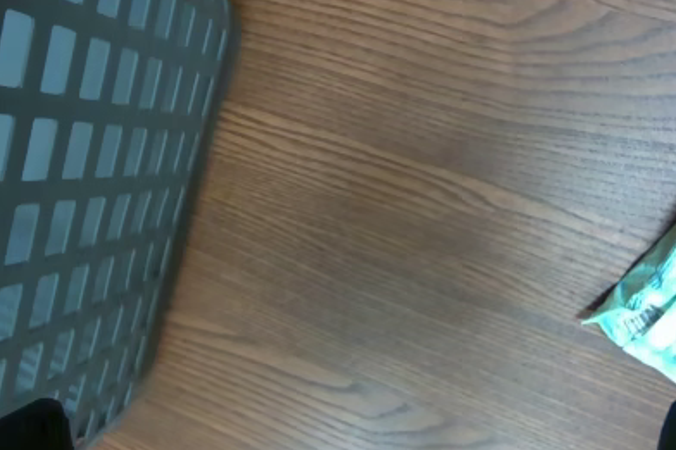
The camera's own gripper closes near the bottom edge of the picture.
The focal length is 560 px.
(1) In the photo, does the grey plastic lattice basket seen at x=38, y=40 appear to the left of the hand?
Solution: yes
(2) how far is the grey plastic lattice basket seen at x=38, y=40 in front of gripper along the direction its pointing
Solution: 0.140 meters
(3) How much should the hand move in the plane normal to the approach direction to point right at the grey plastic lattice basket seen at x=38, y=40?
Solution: left by 0.113 meters / up by 0.047 meters
